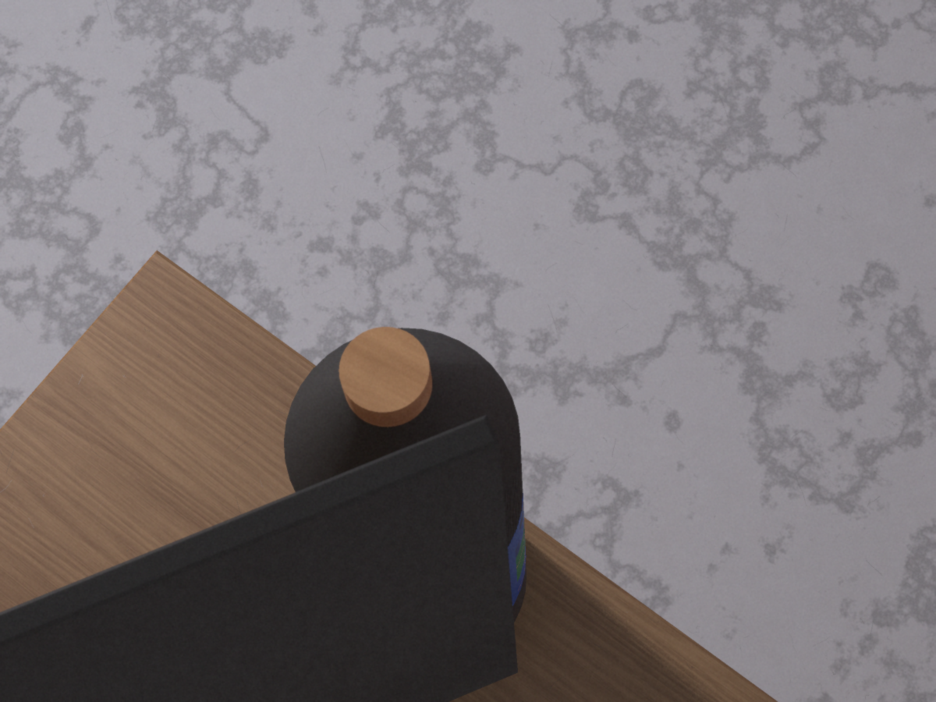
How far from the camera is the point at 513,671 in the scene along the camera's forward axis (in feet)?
2.410

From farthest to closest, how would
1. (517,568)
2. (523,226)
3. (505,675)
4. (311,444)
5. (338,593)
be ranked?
(523,226)
(517,568)
(505,675)
(311,444)
(338,593)

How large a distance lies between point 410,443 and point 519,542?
0.164 m

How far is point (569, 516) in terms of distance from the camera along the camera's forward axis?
5.938 ft

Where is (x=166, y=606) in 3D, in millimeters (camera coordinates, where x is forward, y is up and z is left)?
(452, -63, 75)

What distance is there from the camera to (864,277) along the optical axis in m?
1.883

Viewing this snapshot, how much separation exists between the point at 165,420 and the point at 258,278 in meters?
0.989

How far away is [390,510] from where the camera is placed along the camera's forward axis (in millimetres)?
454

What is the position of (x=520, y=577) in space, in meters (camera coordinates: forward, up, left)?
(0.831, -0.103, -0.024)

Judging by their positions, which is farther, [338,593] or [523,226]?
[523,226]

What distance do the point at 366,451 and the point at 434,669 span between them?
91 millimetres

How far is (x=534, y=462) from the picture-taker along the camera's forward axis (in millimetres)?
1830

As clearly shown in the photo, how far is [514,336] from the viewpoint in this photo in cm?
187.7

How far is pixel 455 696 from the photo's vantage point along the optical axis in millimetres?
732

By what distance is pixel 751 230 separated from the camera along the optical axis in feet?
6.253

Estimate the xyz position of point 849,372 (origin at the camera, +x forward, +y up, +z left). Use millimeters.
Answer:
(1849, -22, -387)

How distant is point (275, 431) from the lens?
36.39 inches

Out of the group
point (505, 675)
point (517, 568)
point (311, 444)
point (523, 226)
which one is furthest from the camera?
point (523, 226)

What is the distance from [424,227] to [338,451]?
129.4 cm

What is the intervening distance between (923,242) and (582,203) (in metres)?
0.356

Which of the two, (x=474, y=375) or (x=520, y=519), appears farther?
(x=520, y=519)

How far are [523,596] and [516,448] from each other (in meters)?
0.230

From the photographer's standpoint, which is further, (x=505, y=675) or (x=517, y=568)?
(x=517, y=568)
